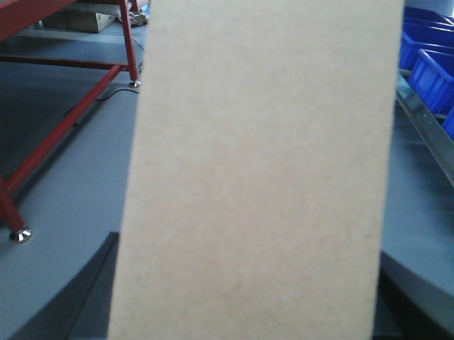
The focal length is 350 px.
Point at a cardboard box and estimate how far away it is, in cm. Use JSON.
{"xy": [263, 176], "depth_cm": 7.4}
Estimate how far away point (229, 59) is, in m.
0.075
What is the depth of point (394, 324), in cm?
8.2
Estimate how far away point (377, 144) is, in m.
0.075
